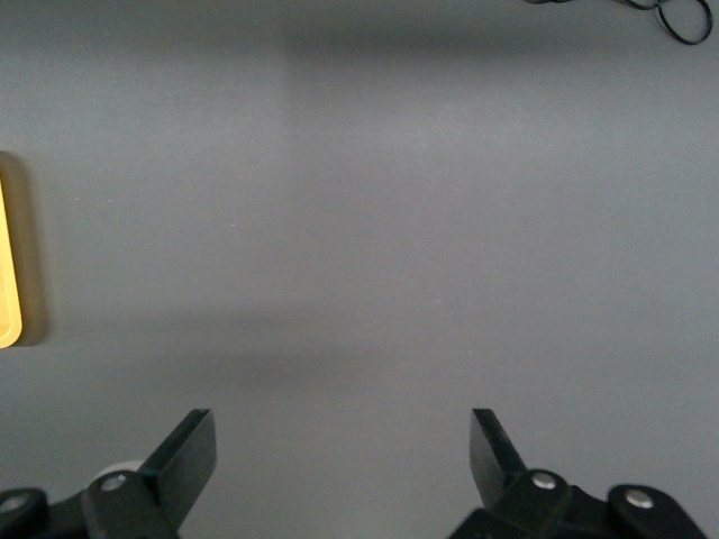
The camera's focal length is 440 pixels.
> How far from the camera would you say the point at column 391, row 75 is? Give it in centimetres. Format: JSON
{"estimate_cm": 53.6}
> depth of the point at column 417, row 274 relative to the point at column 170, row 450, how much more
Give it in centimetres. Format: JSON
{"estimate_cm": 46.4}
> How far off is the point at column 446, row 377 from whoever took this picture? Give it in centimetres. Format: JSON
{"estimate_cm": 61.4}
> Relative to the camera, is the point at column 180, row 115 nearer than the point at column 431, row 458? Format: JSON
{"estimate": true}
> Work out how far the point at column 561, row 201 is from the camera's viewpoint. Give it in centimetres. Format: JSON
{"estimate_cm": 56.6}
